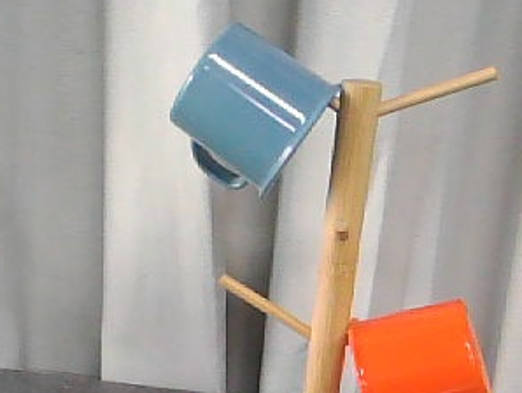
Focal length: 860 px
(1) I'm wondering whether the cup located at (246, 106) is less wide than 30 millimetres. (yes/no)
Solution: no
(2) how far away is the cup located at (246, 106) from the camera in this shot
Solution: It's about 0.444 metres away.
